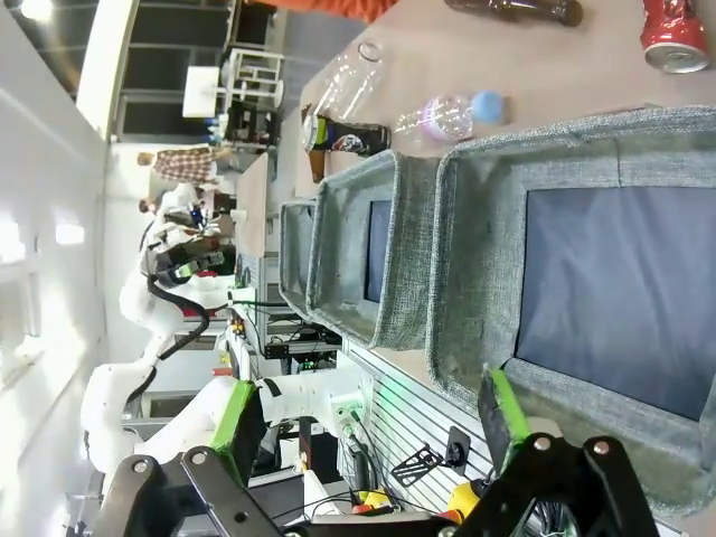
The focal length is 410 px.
The depth at the spot at pixel x=476, y=166 is 14.0 inches.
The camera sees the spot at pixel x=314, y=401 at a depth of 39.3 inches.
In camera coordinates, the spot at pixel x=389, y=446 has a depth of 35.4 inches.
For the spot at pixel x=500, y=236 versus the spot at pixel x=60, y=264, the deeper object is the spot at pixel x=60, y=264.
In this image, the depth of the spot at pixel x=389, y=490 is roughly 35.1 inches.
